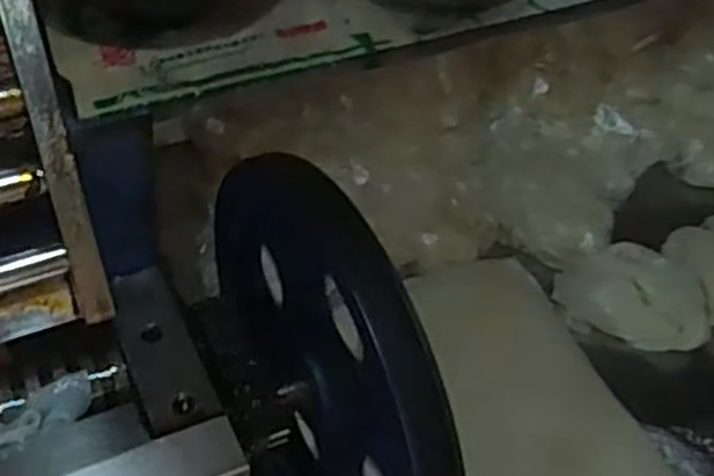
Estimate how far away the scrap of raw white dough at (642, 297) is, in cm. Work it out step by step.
Edges: (554, 277), (712, 329)
True size ≈ 15.8 cm
Size in pixels = √((712 − 554)² + (329 − 277)²) = 166 px
Focal length ≈ 870 px
Distance from the camera = focal length × true size ÷ size in pixels = 870 × 15.8 ÷ 166 = 82.8 cm
